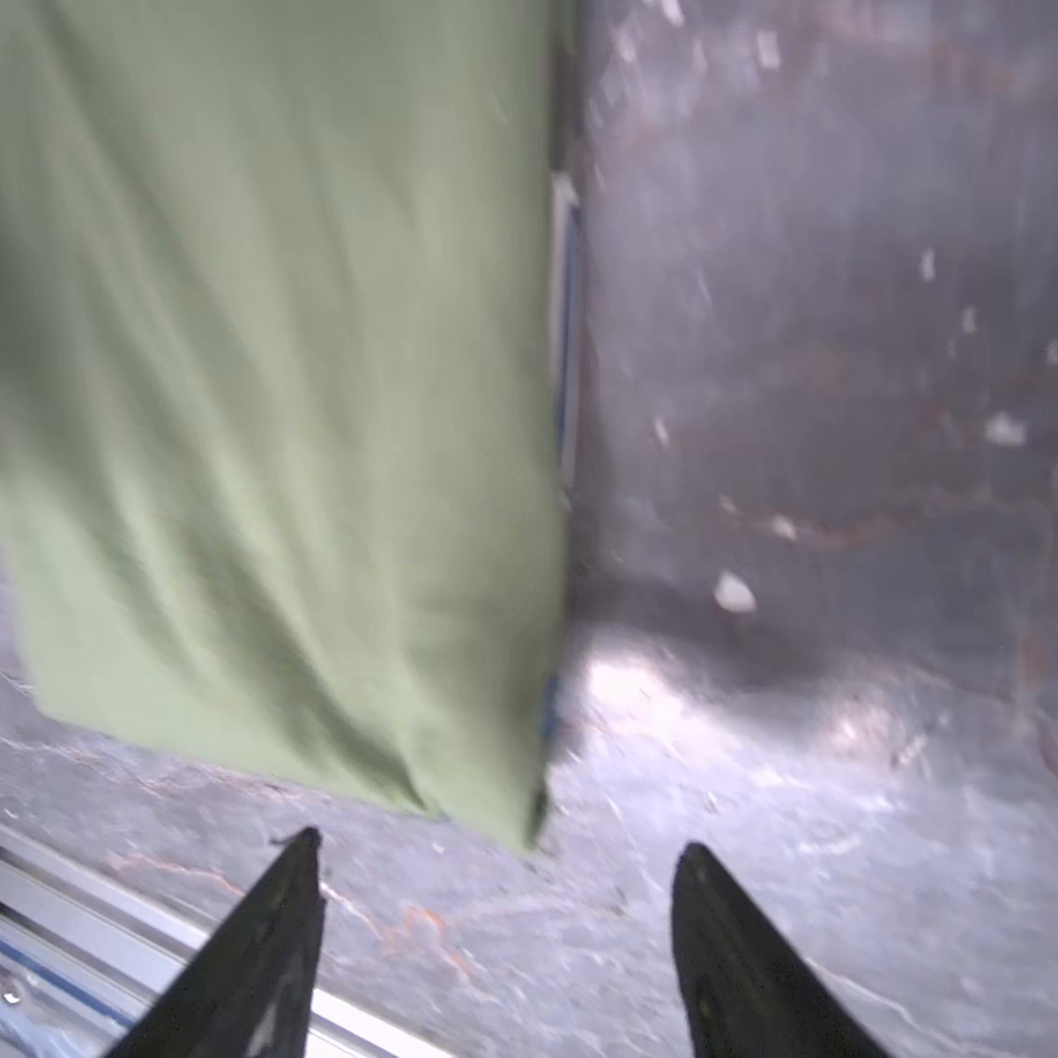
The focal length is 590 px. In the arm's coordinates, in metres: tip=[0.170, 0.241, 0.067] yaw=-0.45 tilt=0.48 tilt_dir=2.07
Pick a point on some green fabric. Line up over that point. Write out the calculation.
Green fabric: pixel (227, 196)
Going straight down, the gripper lands at: (585, 700)
Offset right in the picture ≈ -0.080 m
Offset up in the picture ≈ 0.111 m
Picture right, in the arm's axes = (cos(yaw), sin(yaw)) = (cos(-0.45), sin(-0.45)) = (0.900, -0.435)
Picture up, in the arm's axes = (-sin(yaw), cos(yaw)) = (0.435, 0.900)
Move = offset right · picture right + offset up · picture up = -0.080 · (0.900, -0.435) + 0.111 · (0.435, 0.900) = (-0.024, 0.135) m
Target = tip + move = (0.170, 0.241) + (-0.024, 0.135) = (0.146, 0.376) m
Length of the move = √((-0.024)² + 0.135²) = 0.137 m
Lined up before the move (within 0.02 m)? 0.137 ≥ 0.02, so no
